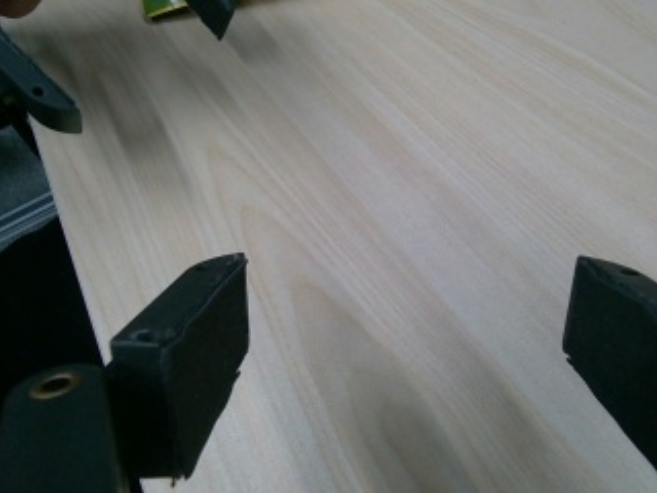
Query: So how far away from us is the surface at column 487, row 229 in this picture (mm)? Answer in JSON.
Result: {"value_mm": 154}
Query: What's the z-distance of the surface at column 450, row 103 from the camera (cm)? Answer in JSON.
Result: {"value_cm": 18.8}
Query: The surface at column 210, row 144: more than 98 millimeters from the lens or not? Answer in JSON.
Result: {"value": true}
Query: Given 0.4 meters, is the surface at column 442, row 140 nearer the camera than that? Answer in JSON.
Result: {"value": true}
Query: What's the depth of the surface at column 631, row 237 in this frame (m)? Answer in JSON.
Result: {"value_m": 0.140}
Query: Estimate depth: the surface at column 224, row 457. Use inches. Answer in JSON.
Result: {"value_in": 5.3}
